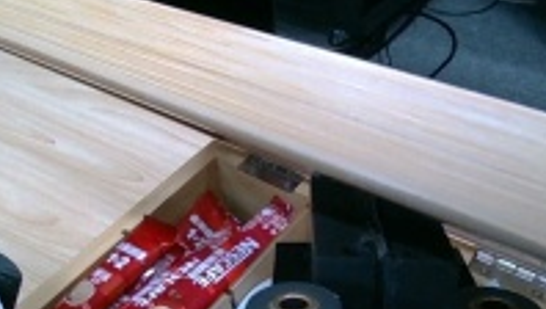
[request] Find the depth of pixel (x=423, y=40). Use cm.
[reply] I'd estimate 174.5 cm.
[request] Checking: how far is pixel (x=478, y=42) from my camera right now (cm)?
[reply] Pixel (x=478, y=42) sits about 170.2 cm away.
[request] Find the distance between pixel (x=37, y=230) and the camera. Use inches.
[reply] I'd say 16.6 in.
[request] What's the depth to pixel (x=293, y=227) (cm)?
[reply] It's about 29.5 cm away.
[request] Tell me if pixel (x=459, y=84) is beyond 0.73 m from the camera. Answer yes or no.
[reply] yes
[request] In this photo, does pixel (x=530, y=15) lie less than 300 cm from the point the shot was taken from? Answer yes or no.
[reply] yes
